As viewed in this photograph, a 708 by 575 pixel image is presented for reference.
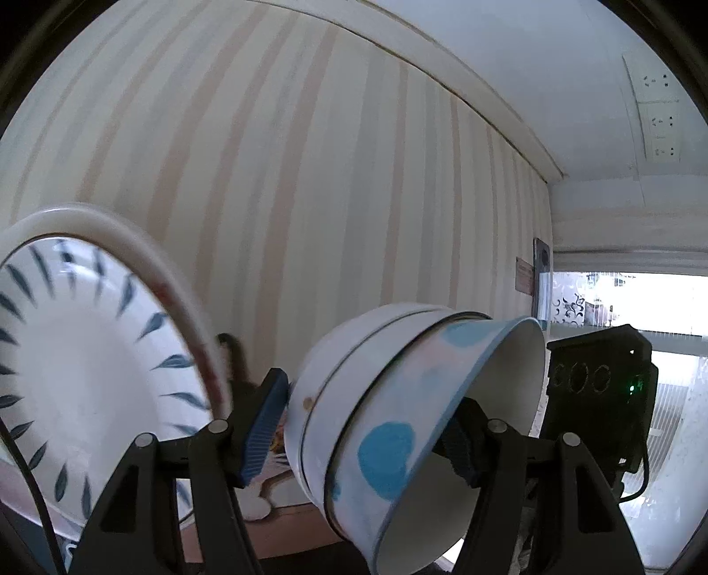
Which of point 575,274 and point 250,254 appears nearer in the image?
point 250,254

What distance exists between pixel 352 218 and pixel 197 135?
142mm

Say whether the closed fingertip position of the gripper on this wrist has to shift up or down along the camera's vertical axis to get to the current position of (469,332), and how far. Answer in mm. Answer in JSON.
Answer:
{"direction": "up", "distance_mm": 24}

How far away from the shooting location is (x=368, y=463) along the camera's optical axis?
66 millimetres

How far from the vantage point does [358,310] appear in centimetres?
22.1

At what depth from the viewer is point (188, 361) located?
119 mm

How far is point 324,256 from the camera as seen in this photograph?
0.667 ft

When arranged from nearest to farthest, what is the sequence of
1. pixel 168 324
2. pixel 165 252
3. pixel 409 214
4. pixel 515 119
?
pixel 168 324 < pixel 165 252 < pixel 409 214 < pixel 515 119

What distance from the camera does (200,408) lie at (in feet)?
0.40

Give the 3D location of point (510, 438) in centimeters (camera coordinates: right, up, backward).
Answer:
(4.8, -4.4, -6.7)

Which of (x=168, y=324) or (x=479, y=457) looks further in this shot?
(x=168, y=324)

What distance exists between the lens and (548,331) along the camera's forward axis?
1.475ft

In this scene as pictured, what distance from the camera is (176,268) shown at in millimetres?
149

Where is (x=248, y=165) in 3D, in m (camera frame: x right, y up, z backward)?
(-0.077, 0.096, -0.168)

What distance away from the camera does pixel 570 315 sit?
0.51 m

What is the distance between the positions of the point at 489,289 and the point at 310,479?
0.31 meters

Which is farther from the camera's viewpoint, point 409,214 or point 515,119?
point 515,119

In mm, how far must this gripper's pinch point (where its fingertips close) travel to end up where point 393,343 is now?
48

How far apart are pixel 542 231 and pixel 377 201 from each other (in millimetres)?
401

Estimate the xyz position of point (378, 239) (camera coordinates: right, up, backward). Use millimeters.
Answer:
(18, 51, -228)

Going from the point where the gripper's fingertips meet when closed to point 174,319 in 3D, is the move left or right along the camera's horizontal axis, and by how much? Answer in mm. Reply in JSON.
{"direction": "left", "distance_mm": 92}

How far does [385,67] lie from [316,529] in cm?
50.8

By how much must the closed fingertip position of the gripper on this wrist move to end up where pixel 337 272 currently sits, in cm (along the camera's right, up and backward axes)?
(-1.4, 5.5, -7.9)

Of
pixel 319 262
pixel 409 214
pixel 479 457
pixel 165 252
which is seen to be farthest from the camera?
pixel 409 214

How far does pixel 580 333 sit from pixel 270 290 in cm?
66.8

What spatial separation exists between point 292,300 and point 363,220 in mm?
88

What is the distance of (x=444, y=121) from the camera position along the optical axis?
270 millimetres
